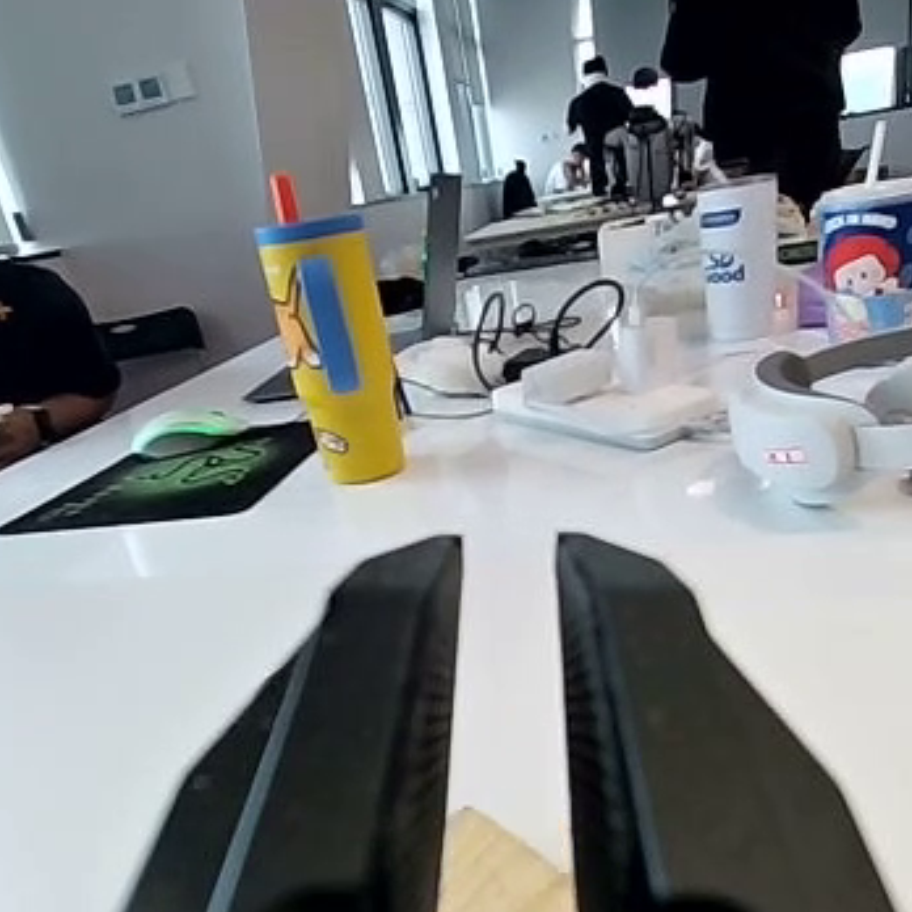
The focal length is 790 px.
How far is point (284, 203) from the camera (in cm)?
59.1
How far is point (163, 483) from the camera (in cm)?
76.4
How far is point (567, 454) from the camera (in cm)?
64.5
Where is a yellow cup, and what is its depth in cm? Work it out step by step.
Pixel: (321, 273)
Edges: (308, 224), (365, 480)
Span in pixels = √((365 − 308)² + (480 − 224)²) = 262 px
Physical span ≈ 20.1 cm
Distance = focal length × physical span ÷ span in pixels = 790 × 20.1 ÷ 262 = 60.6 cm
